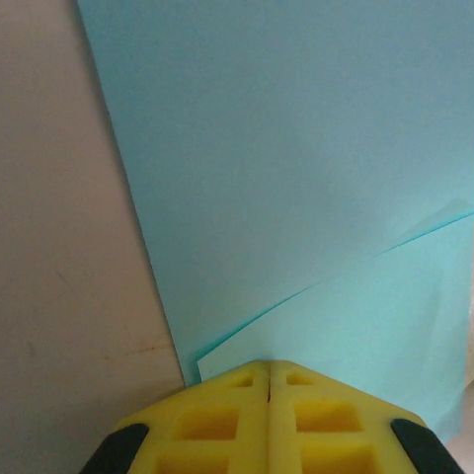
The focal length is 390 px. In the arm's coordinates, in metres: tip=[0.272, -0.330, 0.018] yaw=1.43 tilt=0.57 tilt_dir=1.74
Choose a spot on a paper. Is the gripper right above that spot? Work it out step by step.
Paper: pixel (292, 178)
Where the gripper would land: (268, 380)
Gap right in the image ≈ 0.005 m
Gap up in the image ≈ 0.048 m
Image right, in the arm's axes = (cos(yaw), sin(yaw)) = (cos(1.43), sin(1.43)) = (0.140, 0.990)
Image up, in the arm's axes = (-sin(yaw), cos(yaw)) = (-0.990, 0.140)
Move = gap right * image right + gap up * image up = 0.005 * (0.140, 0.990) + 0.048 * (-0.990, 0.140) = (-0.047, 0.012) m
New position = tip + move = (0.272, -0.330) + (-0.047, 0.012) = (0.225, -0.318) m
Length of the move = sqrt((-0.047)^2 + 0.012^2) = 0.049 m
Lined up (within 0.02 m)? 0.049 >= 0.02, so no
